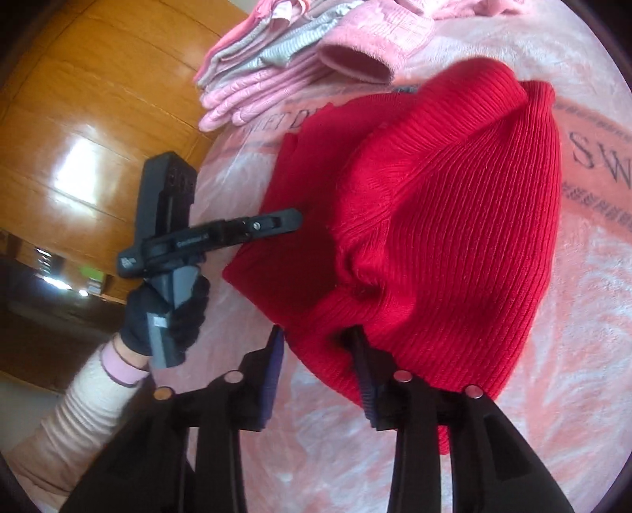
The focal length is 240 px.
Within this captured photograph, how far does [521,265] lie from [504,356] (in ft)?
0.166

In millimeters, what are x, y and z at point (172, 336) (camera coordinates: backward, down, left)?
(-208, 68, 146)

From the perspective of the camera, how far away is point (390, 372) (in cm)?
8.0

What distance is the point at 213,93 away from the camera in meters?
0.396

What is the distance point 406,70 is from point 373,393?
346 mm

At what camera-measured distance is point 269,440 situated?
19.1cm

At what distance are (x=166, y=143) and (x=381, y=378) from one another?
174.4 cm

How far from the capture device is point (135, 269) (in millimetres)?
170

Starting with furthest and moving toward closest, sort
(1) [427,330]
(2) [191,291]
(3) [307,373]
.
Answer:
(2) [191,291], (3) [307,373], (1) [427,330]

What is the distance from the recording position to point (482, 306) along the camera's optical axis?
104 millimetres

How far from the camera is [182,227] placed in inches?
8.55

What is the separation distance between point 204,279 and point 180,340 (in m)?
0.070

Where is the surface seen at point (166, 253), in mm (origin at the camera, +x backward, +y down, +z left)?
(-158, -12, 114)

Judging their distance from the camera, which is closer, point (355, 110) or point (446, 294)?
point (446, 294)

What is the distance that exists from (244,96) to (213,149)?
0.318 m

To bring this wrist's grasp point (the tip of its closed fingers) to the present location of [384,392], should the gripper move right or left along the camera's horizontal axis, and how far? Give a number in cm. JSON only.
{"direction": "right", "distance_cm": 2.2}

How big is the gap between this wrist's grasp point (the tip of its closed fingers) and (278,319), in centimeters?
8.6

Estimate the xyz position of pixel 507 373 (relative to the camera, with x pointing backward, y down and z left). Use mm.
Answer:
(-85, 52, -96)

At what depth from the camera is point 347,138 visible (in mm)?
219

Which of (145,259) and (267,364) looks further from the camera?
(145,259)

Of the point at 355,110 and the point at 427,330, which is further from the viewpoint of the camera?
the point at 355,110

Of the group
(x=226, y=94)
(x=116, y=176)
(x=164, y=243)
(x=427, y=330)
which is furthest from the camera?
(x=116, y=176)

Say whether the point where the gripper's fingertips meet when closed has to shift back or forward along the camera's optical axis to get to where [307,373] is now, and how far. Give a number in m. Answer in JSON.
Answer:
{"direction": "forward", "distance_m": 0.064}

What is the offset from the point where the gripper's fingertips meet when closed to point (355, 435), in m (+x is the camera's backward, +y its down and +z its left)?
(-0.018, 0.086, -0.028)

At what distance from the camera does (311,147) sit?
0.248 metres

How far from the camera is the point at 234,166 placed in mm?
420

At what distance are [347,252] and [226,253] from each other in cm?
24.7
